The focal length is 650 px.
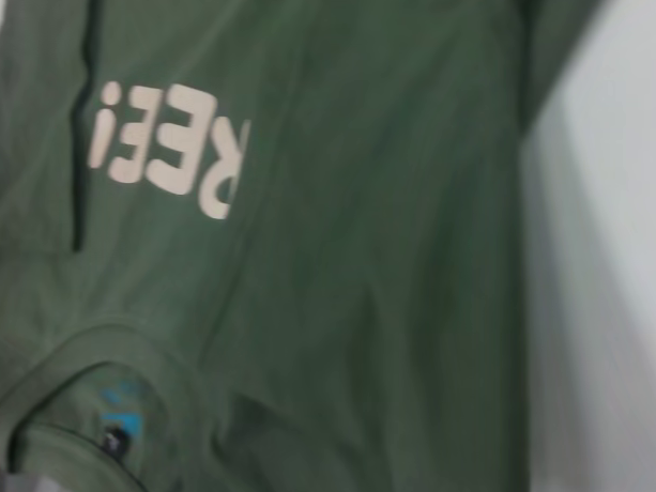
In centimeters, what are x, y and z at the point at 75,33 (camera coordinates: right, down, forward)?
(-15.7, -13.2, 41.0)

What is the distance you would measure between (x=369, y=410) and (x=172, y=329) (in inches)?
4.46

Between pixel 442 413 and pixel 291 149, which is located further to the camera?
pixel 291 149

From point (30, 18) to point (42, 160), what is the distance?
0.101m

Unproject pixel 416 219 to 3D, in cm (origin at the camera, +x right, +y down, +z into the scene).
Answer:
(3.4, -1.0, 24.8)

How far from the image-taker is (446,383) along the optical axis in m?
0.237

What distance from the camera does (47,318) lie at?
39.2cm

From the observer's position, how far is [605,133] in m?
0.210

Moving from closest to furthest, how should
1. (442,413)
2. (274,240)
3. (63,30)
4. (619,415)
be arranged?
(619,415), (442,413), (274,240), (63,30)

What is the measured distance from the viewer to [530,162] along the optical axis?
227 millimetres

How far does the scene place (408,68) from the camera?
25.7 centimetres

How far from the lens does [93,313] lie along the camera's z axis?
0.363m

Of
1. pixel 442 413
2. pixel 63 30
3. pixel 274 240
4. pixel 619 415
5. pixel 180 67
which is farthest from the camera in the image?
pixel 63 30

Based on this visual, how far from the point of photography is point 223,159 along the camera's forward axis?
317mm

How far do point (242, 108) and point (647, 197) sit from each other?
0.188 metres

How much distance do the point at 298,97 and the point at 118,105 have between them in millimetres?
139

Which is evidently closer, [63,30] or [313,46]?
[313,46]

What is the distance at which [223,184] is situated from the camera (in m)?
0.315

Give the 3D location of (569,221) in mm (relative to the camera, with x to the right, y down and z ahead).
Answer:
(80, -8, 216)

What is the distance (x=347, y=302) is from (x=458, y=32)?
113 millimetres

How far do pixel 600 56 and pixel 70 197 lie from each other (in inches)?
11.97

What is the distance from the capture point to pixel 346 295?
265 millimetres

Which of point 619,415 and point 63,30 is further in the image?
point 63,30
